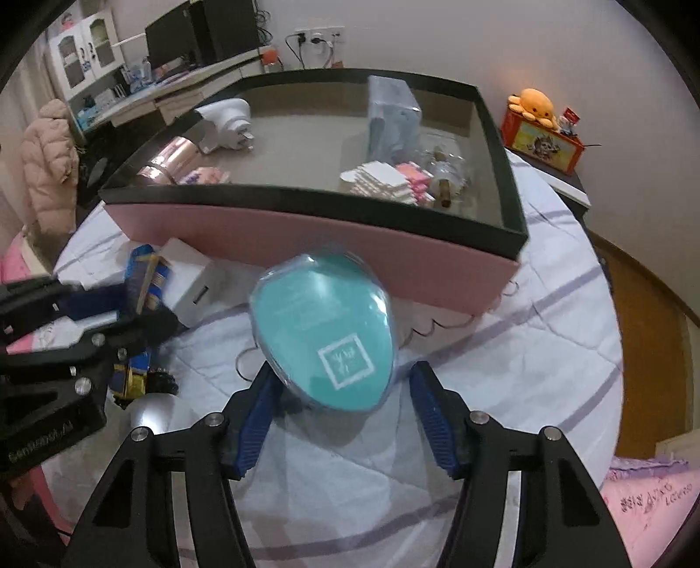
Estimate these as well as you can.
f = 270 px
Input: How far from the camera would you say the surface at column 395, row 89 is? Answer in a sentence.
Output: In this image, the depth of the surface at column 395, row 89 is roughly 15 cm.
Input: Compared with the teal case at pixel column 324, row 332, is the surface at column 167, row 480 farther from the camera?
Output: no
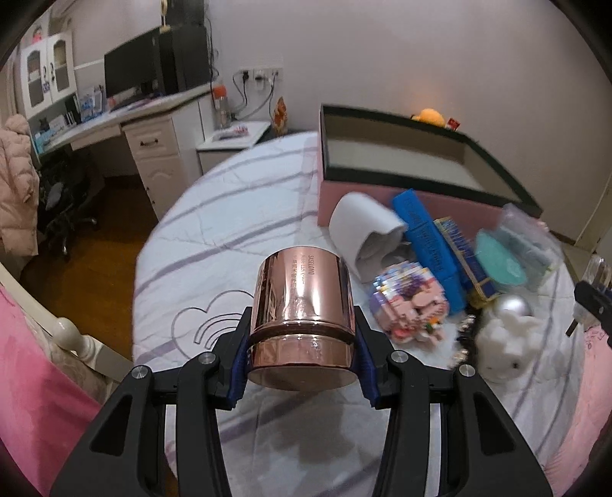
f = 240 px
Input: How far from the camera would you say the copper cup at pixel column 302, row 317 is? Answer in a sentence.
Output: In this image, the depth of the copper cup at pixel column 302, row 317 is roughly 8 cm.
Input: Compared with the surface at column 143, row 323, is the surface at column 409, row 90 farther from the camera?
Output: yes
